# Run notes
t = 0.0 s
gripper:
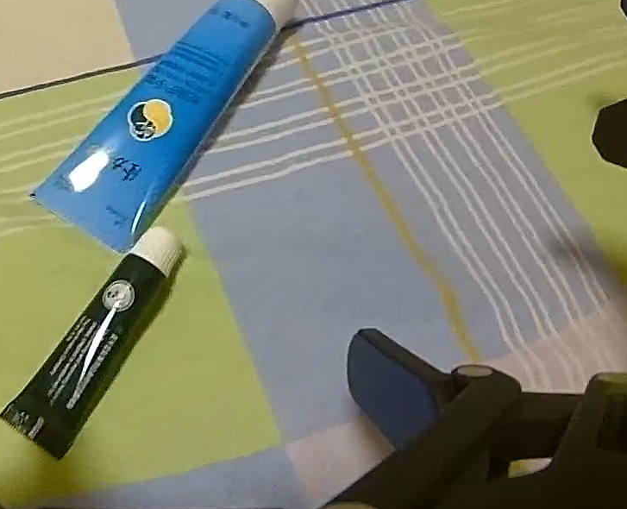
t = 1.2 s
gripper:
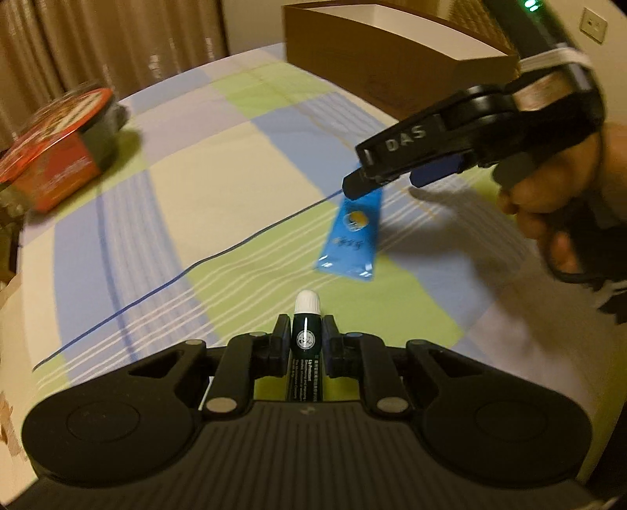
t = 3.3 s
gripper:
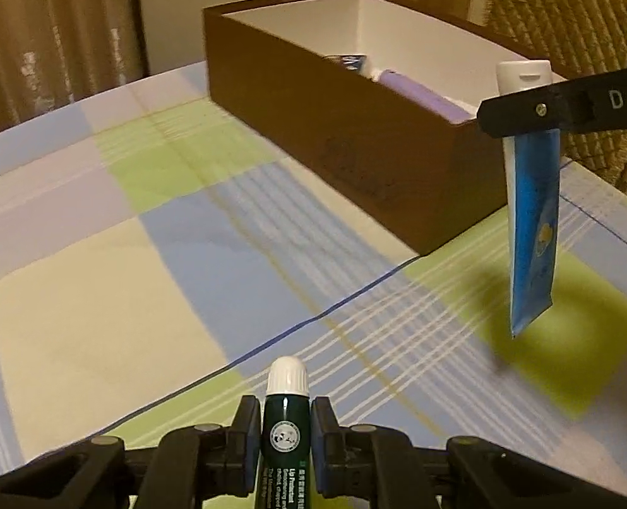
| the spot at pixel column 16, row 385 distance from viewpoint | 257 millimetres. |
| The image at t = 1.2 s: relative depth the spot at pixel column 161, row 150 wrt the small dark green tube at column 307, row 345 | 193 millimetres. |
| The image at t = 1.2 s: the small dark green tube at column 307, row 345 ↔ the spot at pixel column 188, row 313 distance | 120 millimetres. |
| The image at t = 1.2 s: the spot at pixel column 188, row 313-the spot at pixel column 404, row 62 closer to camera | The spot at pixel column 188, row 313. |
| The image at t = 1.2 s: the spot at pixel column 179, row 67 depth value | 1121 millimetres. |
